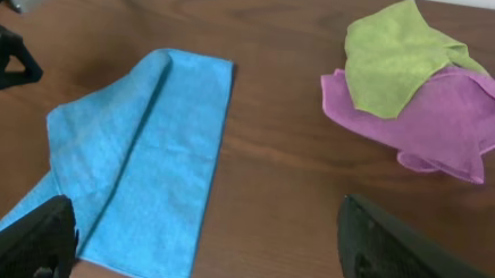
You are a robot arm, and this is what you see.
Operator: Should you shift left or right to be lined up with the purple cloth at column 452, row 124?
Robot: right
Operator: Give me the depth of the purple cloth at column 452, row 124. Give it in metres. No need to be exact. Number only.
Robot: 0.41
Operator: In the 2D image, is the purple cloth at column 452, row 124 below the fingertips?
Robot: no
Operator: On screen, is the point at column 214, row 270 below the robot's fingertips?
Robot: yes
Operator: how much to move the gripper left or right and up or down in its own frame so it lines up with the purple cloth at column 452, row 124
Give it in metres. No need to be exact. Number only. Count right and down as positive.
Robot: [0.28, 0.14]
